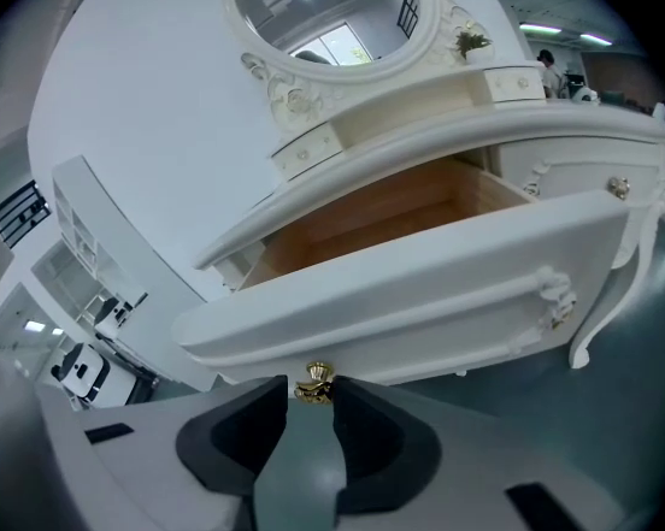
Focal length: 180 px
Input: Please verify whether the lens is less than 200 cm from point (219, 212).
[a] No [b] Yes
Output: [b]
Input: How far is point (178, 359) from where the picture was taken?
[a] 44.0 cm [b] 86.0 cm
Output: [b]
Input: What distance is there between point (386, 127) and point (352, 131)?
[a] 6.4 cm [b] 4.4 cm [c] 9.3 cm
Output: [c]
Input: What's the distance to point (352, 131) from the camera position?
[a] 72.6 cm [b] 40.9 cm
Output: [b]
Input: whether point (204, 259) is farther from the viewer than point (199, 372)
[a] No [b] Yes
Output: [a]
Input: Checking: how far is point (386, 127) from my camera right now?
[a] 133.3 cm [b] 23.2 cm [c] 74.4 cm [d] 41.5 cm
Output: [d]
